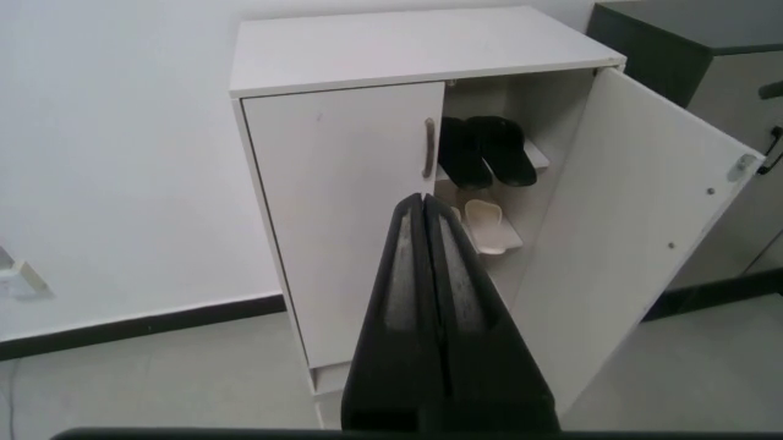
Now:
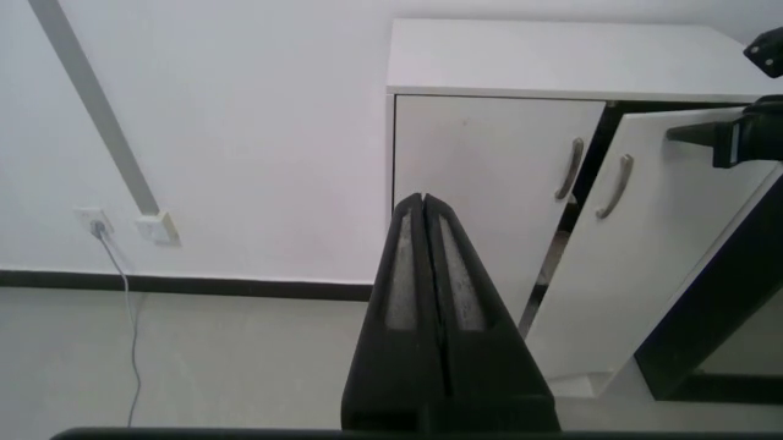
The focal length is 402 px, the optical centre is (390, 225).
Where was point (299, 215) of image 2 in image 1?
[185, 238]
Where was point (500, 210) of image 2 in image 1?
[375, 198]
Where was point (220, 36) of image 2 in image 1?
[44, 55]
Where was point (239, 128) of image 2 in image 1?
[93, 156]
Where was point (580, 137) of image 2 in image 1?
[430, 117]
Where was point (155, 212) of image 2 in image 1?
[9, 264]
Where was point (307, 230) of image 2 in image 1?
[199, 252]
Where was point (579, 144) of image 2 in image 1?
[430, 124]
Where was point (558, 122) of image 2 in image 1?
[407, 107]
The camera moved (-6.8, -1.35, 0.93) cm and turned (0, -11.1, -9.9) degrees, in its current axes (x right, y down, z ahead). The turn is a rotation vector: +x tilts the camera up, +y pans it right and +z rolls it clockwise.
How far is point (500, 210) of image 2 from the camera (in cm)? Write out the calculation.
Match in image 1: (375, 198)
Lens distortion: small
Corrected for the turn = (375, 198) rotated by (0, 11.1, 9.9) degrees = (458, 202)
Shift in x = 458 − 500 = -42 px
Pixels from centre = 458 − 390 = 68 px
Depth = (focal length × move right − pixels from centre × move ahead) / shift = (402 × (-6.8) − 68 × 0.93) / (-42) = (-2733.6 − 63.24) / (-42) = -2796.84 / (-42) = 66.6 cm
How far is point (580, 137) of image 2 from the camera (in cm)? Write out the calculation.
Match in image 1: (430, 117)
Lens distortion: small
Corrected for the turn = (430, 117) rotated by (0, 11.1, 9.9) degrees = (530, 128)
Shift in x = 530 − 580 = -50 px
Pixels from centre = 530 − 390 = 140 px
Depth = (focal length × move right − pixels from centre × move ahead) / shift = (402 × (-6.8) − 140 × 0.93) / (-50) = (-2733.6 − 130.2) / (-50) = -2863.8 / (-50) = 57.3 cm
